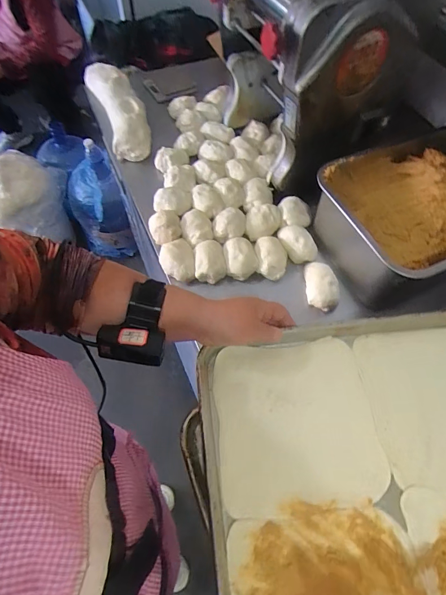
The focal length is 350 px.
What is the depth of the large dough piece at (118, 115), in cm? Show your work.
Edge pixels: (99, 62), (141, 161)
Real size ≈ 26.7 cm
Size in pixels = √((141 - 99)² + (161 - 62)²) = 108 px
Depth = focal length · real size / size in pixels = 350 · 26.7 / 108 = 86.5 cm
